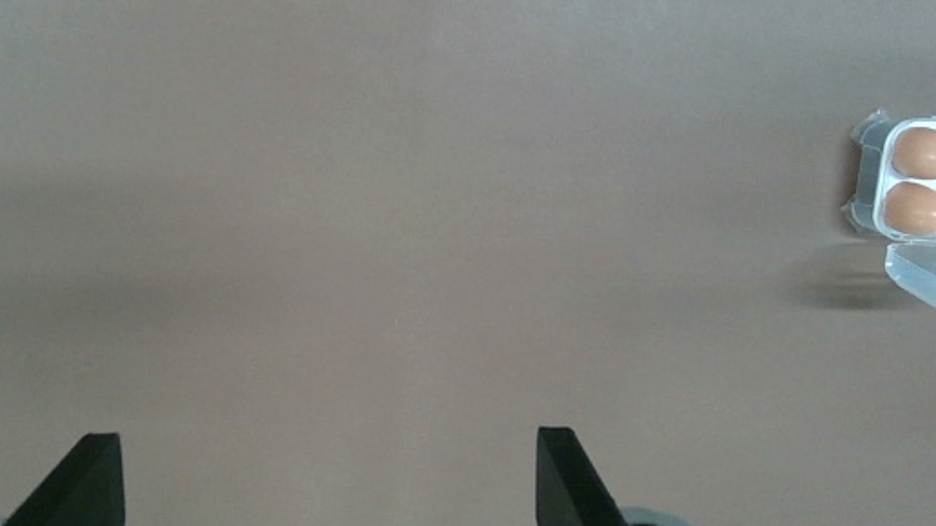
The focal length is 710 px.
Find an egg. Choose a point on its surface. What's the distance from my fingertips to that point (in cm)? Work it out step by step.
Where the fingertips would meet: pixel (333, 444), depth ≈ 16.4 cm
Egg: pixel (922, 153), depth ≈ 55.9 cm
Forward = object depth - fingertip depth = 55.9 - 16.4 = 39.5 cm
Right of the fingertips ≈ 44.8 cm
Down from the fingertips ≈ -8.2 cm
Distance = √(forward² + right² + down²) = √(39.5² + 44.8² + (-8.2)²) = 60.3 cm
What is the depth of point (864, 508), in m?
0.659
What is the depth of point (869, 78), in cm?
59.0
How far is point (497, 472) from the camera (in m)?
0.626
